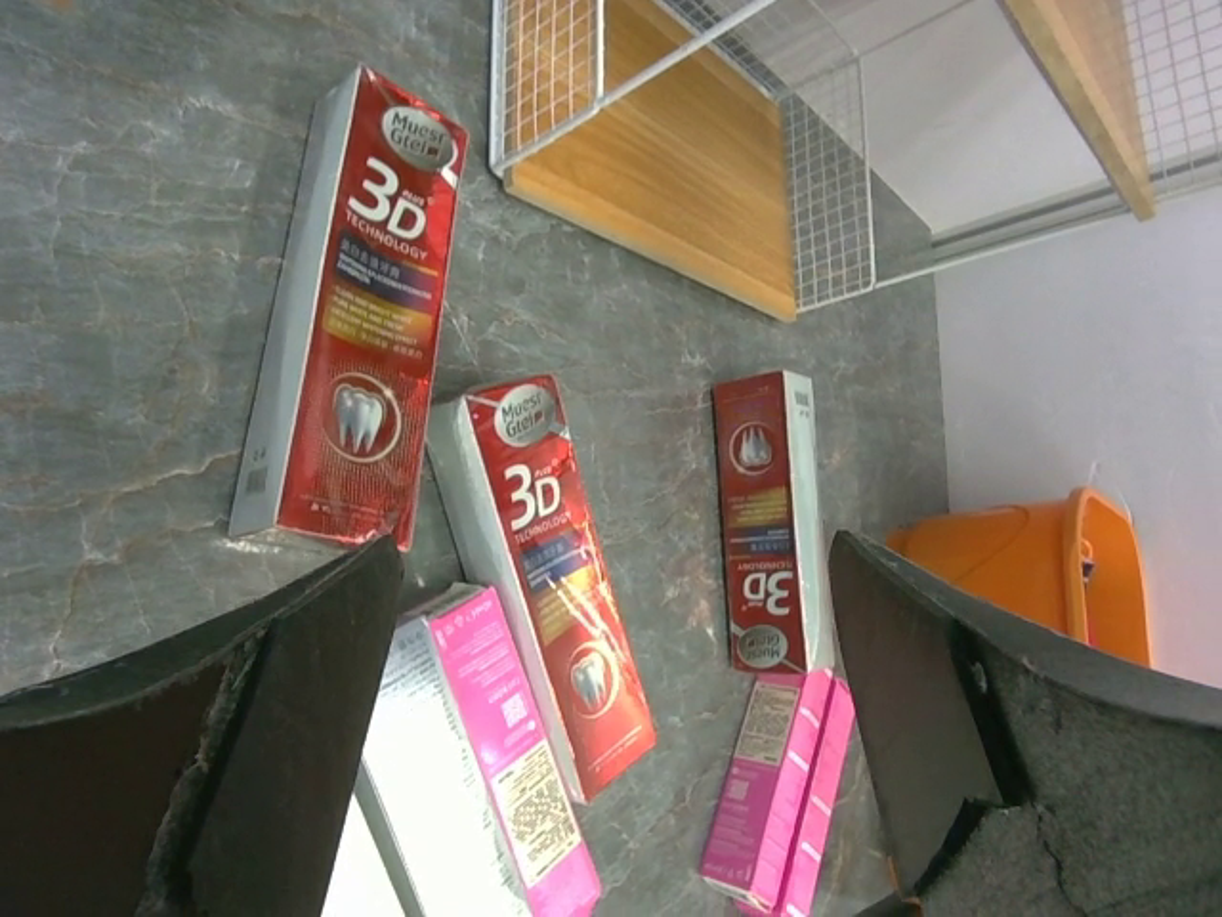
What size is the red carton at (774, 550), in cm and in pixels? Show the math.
Real size: about 19.3 cm
Edge pixels: (761, 374), (784, 671)
Size in pixels = sqrt((784 - 761)^2 + (671 - 374)^2) = 298 px
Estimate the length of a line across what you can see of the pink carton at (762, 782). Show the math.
Real size: about 5.2 cm
Edge pixels: (729, 773), (807, 794)
Size in pixels = sqrt((807 - 729)^2 + (794 - 773)^2) = 81 px
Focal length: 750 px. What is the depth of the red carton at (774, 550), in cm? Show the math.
Depth = focal length * real size / size in pixels = 750 * 19.3 / 298 = 48.6 cm
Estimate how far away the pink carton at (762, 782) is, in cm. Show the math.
Depth = focal length * real size / size in pixels = 750 * 5.2 / 81 = 48.1 cm
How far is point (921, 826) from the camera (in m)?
0.10
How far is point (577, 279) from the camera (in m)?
0.44
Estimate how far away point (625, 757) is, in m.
0.36
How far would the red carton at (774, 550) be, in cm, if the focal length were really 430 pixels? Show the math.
Depth = focal length * real size / size in pixels = 430 * 19.3 / 298 = 27.8 cm
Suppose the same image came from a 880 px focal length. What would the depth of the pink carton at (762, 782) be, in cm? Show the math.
Depth = focal length * real size / size in pixels = 880 * 5.2 / 81 = 56.5 cm
